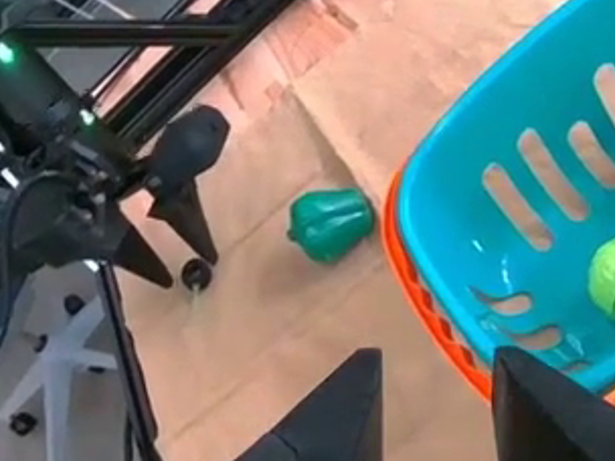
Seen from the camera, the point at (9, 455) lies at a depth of 212.9 cm.
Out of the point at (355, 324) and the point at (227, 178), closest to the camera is the point at (355, 324).
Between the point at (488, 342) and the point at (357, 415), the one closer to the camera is the point at (357, 415).
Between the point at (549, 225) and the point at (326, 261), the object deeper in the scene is the point at (326, 261).
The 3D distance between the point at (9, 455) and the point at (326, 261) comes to 201.8 cm.
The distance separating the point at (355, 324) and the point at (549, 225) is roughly 14.0 cm.
